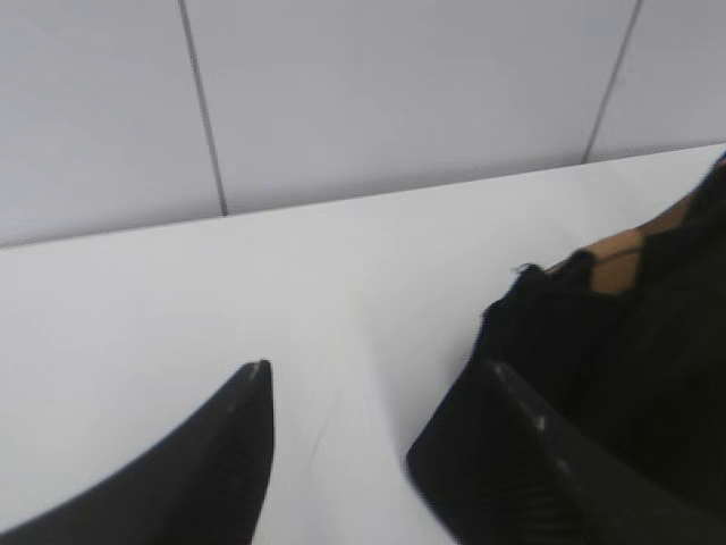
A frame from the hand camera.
camera depth of point 214,100: 45.4 cm
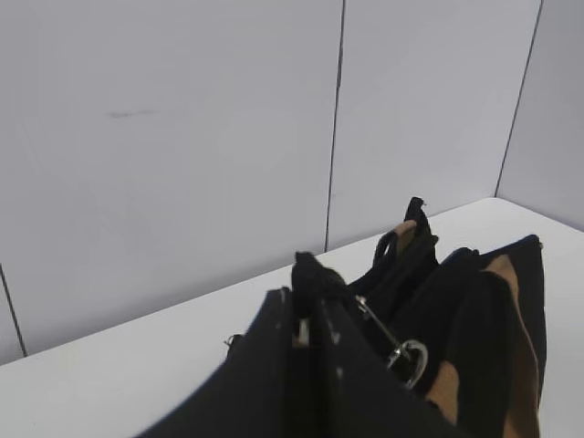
camera depth of point 323,123: 58.8 cm
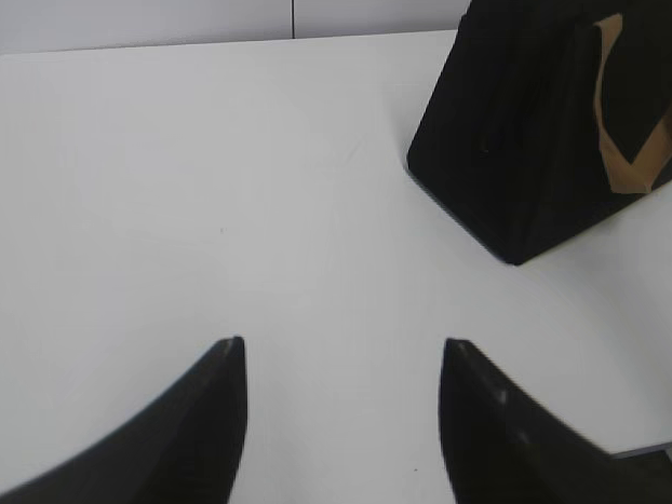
camera depth of point 514,62: 37.1 cm
